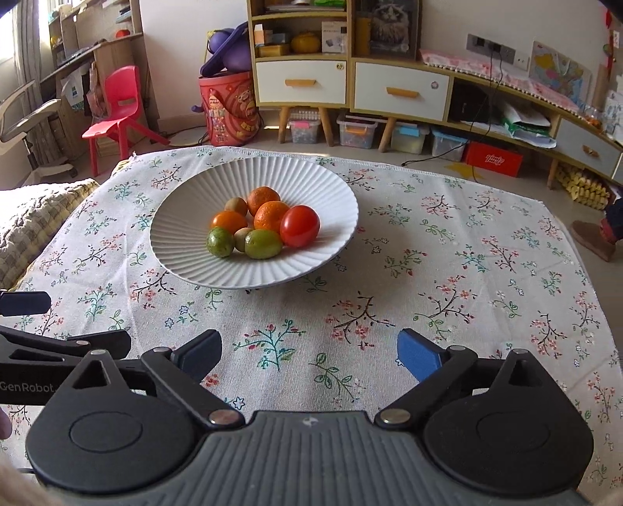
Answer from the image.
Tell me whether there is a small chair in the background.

Yes, there is a small chair in the background.

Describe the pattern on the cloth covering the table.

Small flowers and leafy sprigs

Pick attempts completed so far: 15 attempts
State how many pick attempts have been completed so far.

So far, 15 pick attempts have been completed.

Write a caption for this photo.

A gripper faces a white plate of colorful produce on a cloth-covered table in a lived-in room.

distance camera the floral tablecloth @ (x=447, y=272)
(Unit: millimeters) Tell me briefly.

Relative to the camera, the floral tablecloth @ (x=447, y=272) sits at a depth of 266 mm.

